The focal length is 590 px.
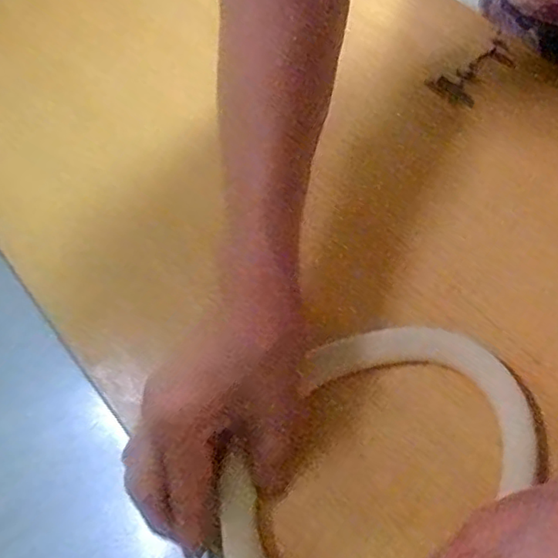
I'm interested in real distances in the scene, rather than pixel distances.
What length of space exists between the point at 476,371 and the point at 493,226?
120 millimetres

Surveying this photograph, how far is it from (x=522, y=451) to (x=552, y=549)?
2.69 inches

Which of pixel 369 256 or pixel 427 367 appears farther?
pixel 369 256

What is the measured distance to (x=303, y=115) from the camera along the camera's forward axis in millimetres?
337

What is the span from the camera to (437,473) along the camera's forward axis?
1.090 ft

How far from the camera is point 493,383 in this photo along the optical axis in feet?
1.078

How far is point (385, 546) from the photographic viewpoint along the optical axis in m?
0.325

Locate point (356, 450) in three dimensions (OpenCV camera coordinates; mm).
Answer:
(49, 99, 348)

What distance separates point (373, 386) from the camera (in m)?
0.356

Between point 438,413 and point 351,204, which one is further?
point 351,204

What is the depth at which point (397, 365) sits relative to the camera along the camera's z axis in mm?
355

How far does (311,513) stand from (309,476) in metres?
0.019

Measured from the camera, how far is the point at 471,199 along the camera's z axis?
40.7cm

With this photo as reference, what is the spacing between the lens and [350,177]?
42.7 centimetres

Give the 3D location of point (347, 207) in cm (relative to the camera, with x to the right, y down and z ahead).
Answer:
(5.3, -5.1, 42.3)

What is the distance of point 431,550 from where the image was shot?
0.316 meters

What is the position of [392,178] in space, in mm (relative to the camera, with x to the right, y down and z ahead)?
(86, -73, 420)

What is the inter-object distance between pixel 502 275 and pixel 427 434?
0.126 m

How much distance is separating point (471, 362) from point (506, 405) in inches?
1.25

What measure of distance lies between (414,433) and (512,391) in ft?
0.204

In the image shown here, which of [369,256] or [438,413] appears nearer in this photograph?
[438,413]
